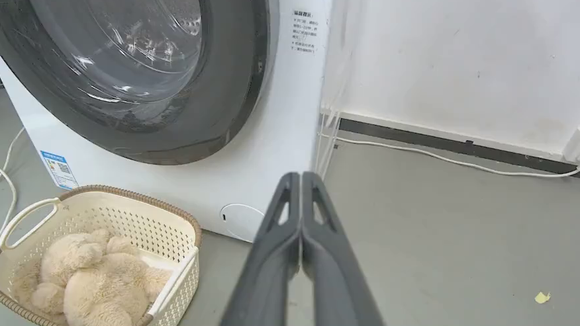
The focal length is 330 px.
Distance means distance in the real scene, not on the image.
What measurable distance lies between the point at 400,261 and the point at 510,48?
598mm

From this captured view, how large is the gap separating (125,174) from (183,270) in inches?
11.31

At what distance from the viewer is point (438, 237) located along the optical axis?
755 millimetres

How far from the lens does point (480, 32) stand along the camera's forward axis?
792 millimetres

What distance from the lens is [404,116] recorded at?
3.216ft

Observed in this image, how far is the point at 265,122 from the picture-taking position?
479 mm

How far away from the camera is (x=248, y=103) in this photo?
1.360 feet

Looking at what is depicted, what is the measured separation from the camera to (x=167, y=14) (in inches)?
18.10

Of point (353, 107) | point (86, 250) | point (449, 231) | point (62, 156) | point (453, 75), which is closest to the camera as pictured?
point (86, 250)

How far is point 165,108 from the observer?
489 mm

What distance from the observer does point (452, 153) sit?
995 mm

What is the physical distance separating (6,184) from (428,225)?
106.4 centimetres

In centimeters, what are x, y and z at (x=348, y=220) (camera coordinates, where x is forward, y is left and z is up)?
(77.9, -14.1, -13.8)

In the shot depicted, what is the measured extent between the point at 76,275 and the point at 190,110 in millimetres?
331

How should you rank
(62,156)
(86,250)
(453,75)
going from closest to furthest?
(86,250) < (62,156) < (453,75)

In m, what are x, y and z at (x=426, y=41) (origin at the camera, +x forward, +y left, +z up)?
(0.842, -0.357, 0.318)

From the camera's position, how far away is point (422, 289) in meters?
0.650

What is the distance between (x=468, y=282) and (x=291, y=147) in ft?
1.612

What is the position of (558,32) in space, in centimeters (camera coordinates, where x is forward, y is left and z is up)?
(74.5, -64.0, 31.2)

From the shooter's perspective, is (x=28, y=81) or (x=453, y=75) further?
(x=453, y=75)

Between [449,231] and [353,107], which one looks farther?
[353,107]

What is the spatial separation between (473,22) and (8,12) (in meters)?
0.939

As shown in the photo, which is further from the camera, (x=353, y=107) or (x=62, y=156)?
(x=353, y=107)
